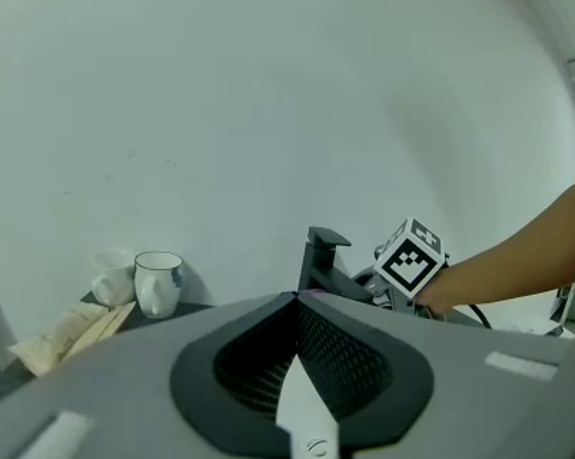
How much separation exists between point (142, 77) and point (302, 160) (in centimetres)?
34.0

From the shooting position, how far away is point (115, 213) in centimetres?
33.5

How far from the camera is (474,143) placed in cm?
47.9

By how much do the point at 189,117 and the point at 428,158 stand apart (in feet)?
1.767

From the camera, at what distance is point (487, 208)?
21.55 inches

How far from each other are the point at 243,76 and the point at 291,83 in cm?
9.0

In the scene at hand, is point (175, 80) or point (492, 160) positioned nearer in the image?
point (175, 80)

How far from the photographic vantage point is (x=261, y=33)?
0.310m

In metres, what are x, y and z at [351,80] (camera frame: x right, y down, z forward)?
(0.132, -0.306, 0.370)

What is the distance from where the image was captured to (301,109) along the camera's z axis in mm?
365

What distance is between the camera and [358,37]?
34.7cm

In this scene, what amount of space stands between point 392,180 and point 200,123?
41.2cm

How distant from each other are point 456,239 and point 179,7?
2.916ft

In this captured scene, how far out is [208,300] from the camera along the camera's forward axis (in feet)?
1.326

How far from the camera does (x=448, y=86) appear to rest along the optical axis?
0.420m

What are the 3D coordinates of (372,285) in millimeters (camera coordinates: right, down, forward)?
(121, 83, 301)

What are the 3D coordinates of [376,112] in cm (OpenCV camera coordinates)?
(19.4, -24.9, 39.8)

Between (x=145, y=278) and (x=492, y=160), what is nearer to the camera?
(x=145, y=278)

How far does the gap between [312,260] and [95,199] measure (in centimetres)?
41.0

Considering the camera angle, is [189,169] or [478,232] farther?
[478,232]

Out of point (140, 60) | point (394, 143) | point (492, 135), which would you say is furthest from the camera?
point (492, 135)

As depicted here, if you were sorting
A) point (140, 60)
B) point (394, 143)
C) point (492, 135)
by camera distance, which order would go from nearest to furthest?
point (140, 60)
point (394, 143)
point (492, 135)

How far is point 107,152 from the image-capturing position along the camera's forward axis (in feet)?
1.013
